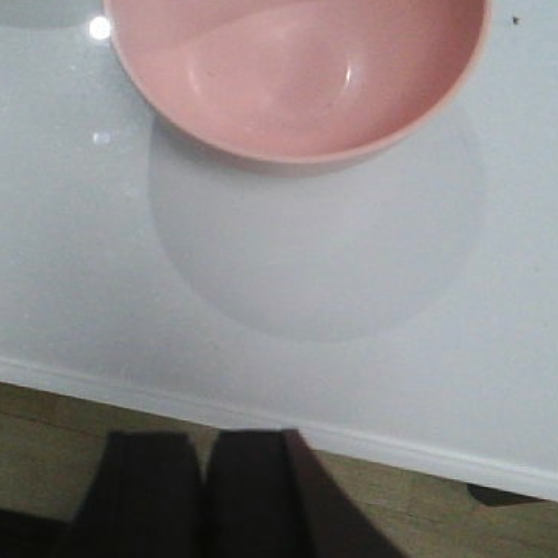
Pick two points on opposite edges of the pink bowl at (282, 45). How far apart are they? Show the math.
Physical size ≈ 12.7 cm
Edges: (116, 47), (479, 47)
Size in pixels = 479 − 116 = 363 px
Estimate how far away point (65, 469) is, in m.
1.071
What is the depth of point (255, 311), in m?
0.299
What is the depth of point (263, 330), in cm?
29.7
